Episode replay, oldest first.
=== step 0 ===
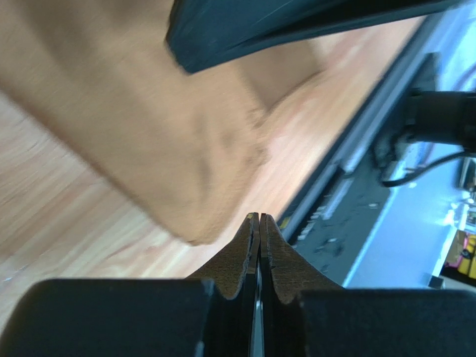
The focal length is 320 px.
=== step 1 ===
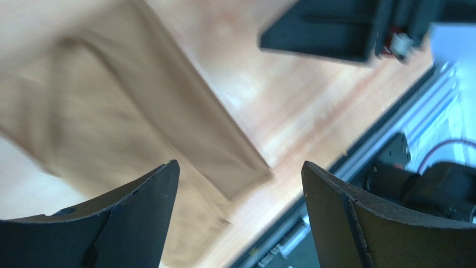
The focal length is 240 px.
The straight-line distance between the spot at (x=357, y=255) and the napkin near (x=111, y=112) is 224 mm.
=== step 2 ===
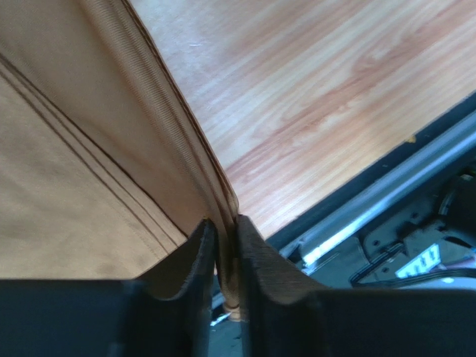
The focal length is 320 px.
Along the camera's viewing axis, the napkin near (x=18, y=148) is 152 mm out.
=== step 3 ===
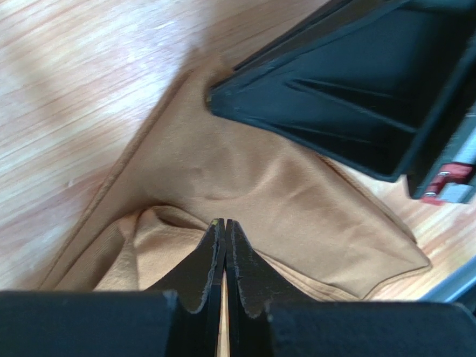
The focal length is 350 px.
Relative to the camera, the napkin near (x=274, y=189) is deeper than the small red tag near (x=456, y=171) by 87 mm.
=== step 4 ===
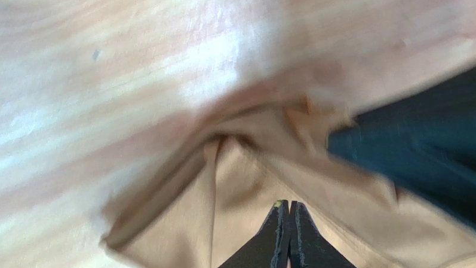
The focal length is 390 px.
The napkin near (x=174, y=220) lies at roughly 212 mm from the camera.
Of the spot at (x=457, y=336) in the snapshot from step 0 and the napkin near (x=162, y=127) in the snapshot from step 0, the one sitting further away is the napkin near (x=162, y=127) in the snapshot from step 0.
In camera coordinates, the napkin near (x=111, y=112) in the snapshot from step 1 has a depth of 223 mm.
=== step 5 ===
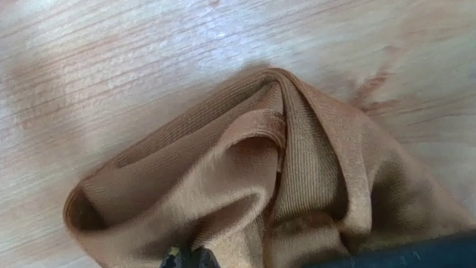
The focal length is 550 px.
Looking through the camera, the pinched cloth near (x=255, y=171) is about 145 mm away.
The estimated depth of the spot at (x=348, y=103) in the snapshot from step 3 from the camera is 125 mm.
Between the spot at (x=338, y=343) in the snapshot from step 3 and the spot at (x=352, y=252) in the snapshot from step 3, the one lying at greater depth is the spot at (x=352, y=252) in the snapshot from step 3.
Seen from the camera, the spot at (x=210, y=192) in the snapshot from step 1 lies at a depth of 284 mm.
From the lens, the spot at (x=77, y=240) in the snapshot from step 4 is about 204 mm away.
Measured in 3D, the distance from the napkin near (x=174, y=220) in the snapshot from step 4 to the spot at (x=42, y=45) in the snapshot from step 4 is 102 mm.
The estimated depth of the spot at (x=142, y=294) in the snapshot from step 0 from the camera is 33 mm.
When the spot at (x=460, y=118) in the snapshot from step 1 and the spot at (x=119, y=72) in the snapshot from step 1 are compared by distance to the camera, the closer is the spot at (x=119, y=72) in the snapshot from step 1.
